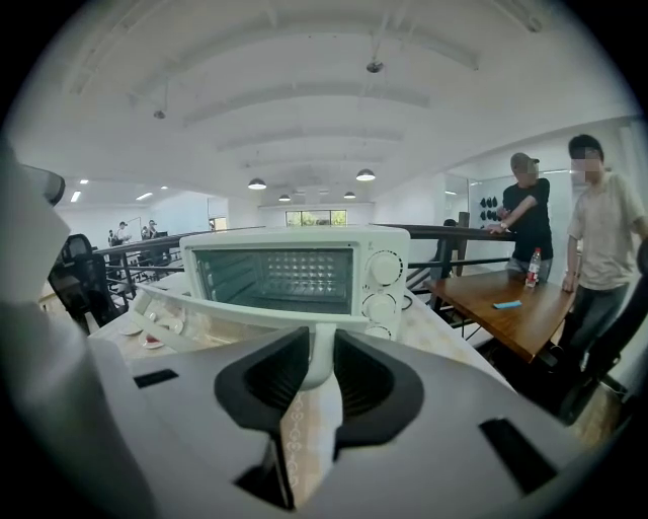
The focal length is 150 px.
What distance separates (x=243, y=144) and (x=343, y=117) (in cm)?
278.7

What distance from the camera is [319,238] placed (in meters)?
0.213

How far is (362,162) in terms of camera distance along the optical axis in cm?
470.6

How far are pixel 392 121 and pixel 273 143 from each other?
3.182m

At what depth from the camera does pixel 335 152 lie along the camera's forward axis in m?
4.280

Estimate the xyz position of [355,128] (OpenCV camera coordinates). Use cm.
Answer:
(79.1, -325.6, 314.6)

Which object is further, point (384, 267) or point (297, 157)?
point (297, 157)

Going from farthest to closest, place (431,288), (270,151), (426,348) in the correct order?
(270,151)
(431,288)
(426,348)

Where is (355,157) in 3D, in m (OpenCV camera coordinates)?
(1.039, -3.300, 4.496)

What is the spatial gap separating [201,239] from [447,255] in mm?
1152

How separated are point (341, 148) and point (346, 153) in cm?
31.2

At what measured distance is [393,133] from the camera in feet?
10.373

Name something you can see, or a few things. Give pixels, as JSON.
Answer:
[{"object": "door handle", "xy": [254, 309]}]

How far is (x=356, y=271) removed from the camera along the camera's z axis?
8.48 inches

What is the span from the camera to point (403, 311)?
448 mm

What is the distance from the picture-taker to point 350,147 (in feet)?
13.064

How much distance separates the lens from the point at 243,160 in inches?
163.92

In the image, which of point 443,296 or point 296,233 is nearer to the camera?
point 296,233
